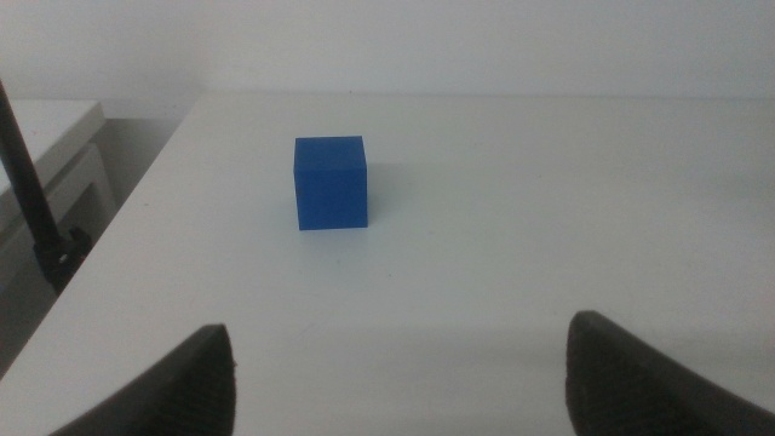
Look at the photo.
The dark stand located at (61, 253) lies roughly 42.9 cm from the fingertips.
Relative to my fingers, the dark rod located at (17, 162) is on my left.
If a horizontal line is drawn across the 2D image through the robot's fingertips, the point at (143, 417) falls below it.
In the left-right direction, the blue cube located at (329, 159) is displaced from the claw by 4.4 cm left.
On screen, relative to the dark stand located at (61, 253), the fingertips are lower.
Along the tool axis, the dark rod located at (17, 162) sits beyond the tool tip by 30.6 cm.
